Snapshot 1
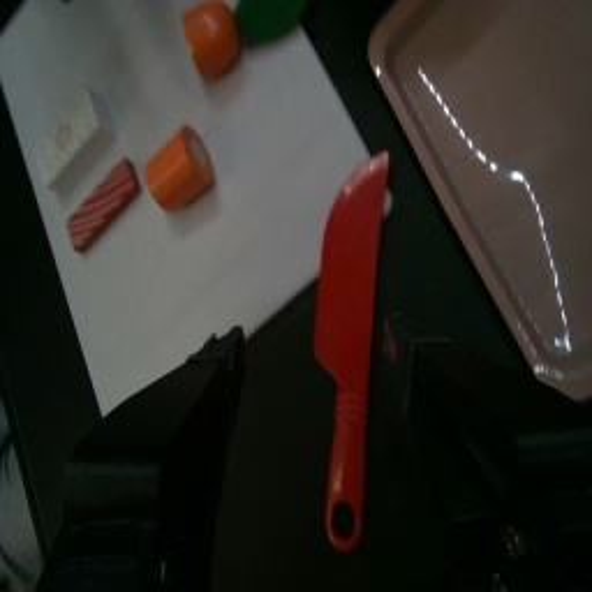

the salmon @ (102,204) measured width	1.1 in
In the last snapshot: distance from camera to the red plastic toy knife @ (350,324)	9.7 in
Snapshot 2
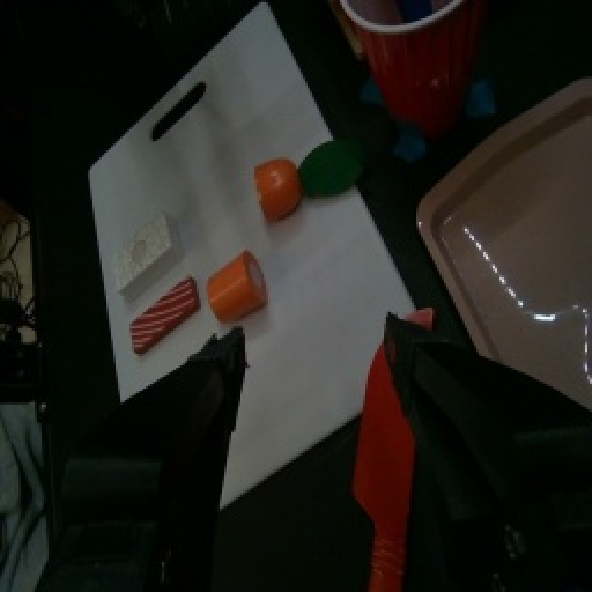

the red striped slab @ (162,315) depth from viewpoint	14.0 in
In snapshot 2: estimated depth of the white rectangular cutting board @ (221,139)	16.0 in
